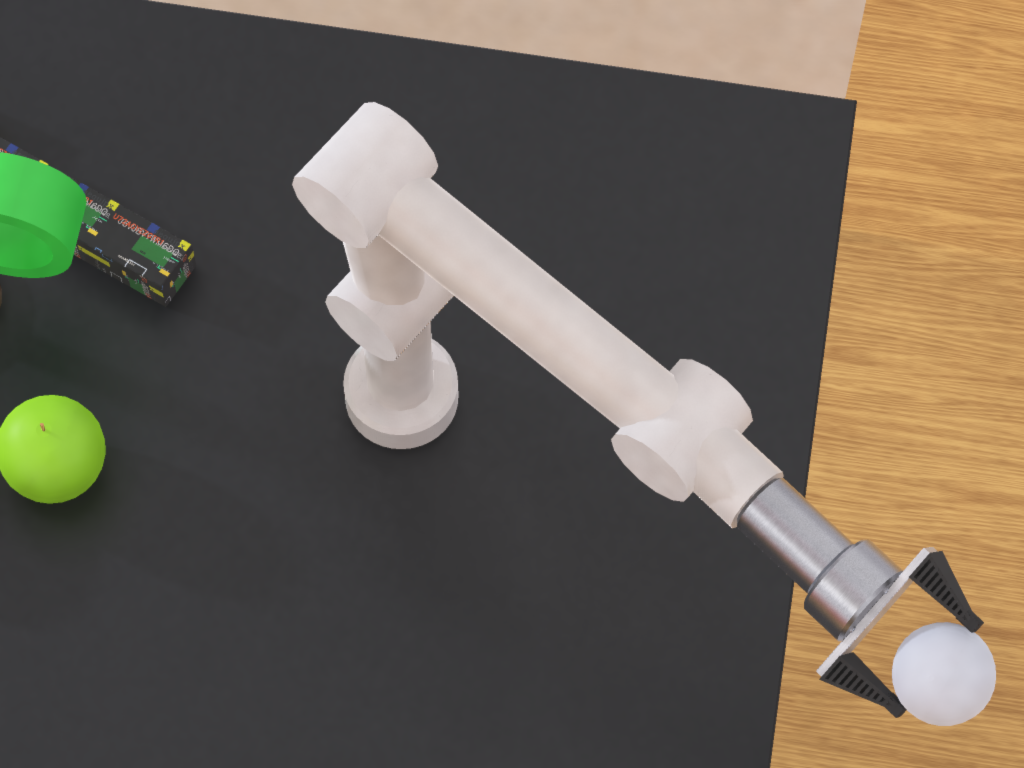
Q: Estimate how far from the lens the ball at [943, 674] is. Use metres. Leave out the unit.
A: 1.88
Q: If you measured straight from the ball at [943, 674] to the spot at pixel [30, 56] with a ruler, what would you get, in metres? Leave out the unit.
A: 0.93
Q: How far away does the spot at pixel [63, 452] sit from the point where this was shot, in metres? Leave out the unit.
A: 2.15
